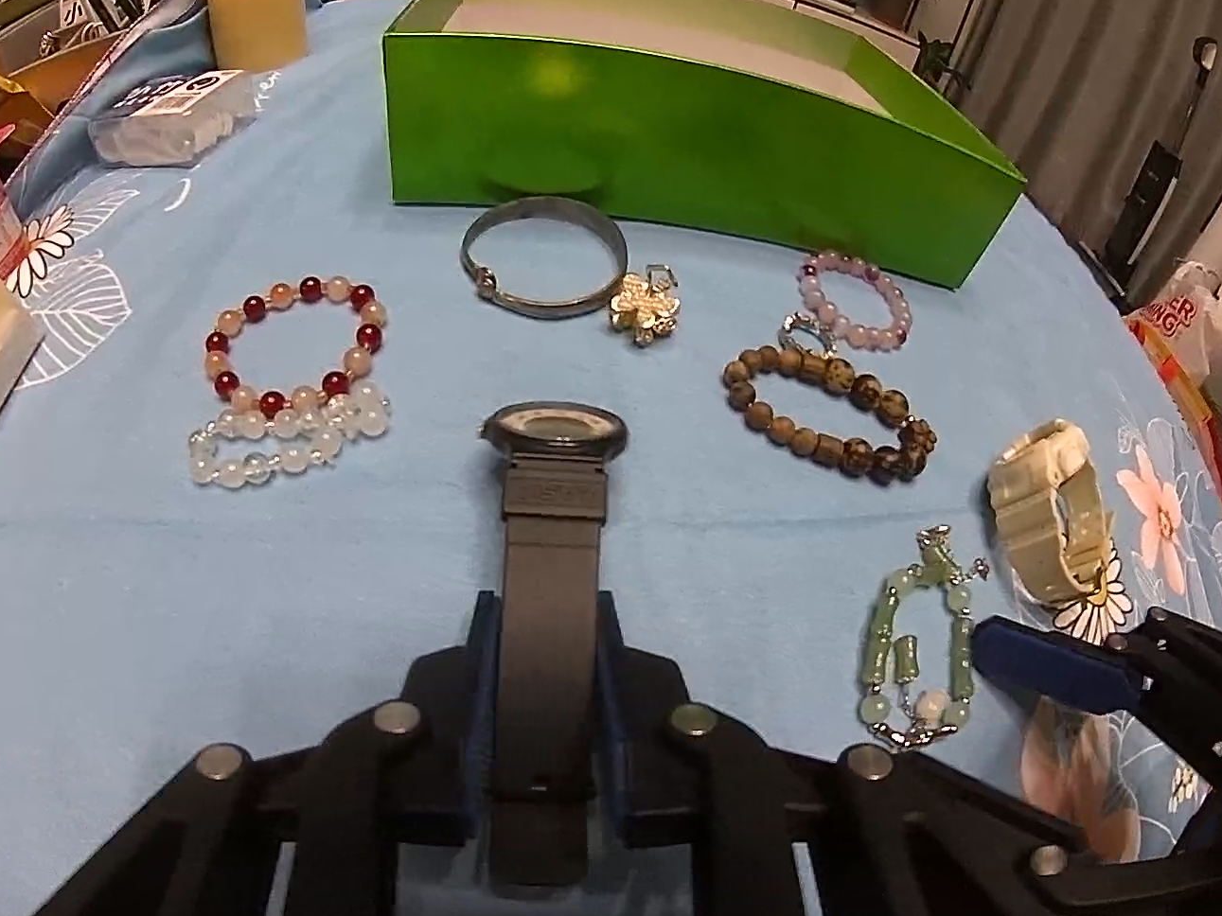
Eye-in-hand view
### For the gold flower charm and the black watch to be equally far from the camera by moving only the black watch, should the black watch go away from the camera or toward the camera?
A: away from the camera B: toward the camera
A

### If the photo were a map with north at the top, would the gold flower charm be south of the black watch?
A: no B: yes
A

